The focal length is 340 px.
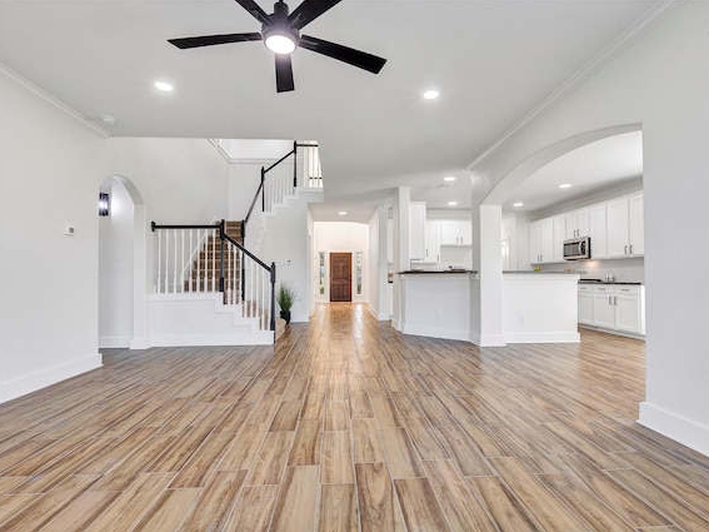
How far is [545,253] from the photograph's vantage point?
7677 mm

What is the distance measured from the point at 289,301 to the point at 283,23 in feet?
19.4

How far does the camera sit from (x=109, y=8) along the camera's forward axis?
79.3 inches

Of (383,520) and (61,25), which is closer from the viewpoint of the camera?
(383,520)

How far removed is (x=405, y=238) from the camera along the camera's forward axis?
20.4 feet

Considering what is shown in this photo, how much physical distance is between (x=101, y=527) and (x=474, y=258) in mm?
4645

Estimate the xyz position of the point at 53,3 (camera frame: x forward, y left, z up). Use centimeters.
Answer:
(199, 179, 156)

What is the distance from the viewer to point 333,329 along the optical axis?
6273 millimetres

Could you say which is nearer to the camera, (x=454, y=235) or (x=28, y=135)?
(x=28, y=135)

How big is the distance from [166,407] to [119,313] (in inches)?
109

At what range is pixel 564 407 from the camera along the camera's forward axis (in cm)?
253

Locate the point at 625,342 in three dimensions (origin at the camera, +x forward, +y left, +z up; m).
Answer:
(5.07, -4.09, -1.15)

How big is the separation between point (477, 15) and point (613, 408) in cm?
288

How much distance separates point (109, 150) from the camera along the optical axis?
388cm

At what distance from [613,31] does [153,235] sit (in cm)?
526

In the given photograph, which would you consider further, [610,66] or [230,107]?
[230,107]

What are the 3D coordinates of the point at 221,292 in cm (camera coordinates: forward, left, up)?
(477, 188, -37)

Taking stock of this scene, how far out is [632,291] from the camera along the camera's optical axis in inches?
213

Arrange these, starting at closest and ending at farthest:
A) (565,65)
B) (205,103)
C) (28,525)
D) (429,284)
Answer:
(28,525), (565,65), (205,103), (429,284)

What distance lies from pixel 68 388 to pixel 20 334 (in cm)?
59

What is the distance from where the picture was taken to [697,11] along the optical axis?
187 centimetres

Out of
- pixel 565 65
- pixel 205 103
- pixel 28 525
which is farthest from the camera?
pixel 205 103

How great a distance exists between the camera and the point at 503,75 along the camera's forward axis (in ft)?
8.87
